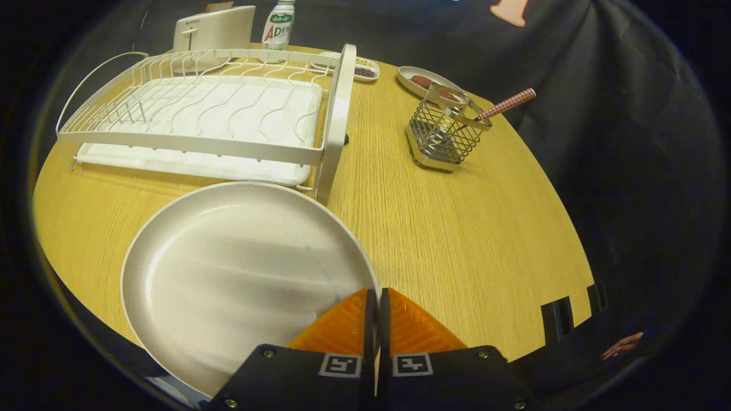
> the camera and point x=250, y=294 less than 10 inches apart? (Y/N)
Y
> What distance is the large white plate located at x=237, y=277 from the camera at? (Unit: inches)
5.8 inches
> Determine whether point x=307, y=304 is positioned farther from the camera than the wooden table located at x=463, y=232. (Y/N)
N
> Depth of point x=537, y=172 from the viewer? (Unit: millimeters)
438 millimeters
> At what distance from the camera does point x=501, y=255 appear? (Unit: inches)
9.8 inches
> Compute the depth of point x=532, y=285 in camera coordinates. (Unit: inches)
9.2 inches
